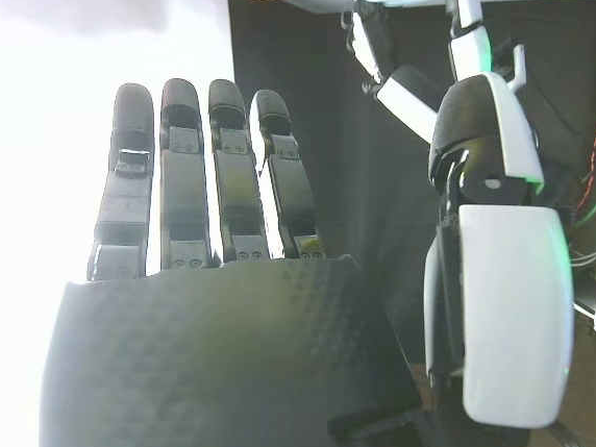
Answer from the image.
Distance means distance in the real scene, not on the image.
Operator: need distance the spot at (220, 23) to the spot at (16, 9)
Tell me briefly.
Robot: Best guess: 25.0 centimetres.
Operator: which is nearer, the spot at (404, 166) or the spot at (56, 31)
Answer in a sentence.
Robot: The spot at (56, 31) sits closer.
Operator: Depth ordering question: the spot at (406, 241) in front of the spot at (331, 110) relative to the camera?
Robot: No.
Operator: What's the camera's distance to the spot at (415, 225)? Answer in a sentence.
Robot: It's roughly 88.3 centimetres from the lens.
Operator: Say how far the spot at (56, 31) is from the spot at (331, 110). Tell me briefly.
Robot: Somewhere around 55.1 centimetres.
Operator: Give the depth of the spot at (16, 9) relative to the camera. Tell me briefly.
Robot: Roughly 30.0 centimetres.
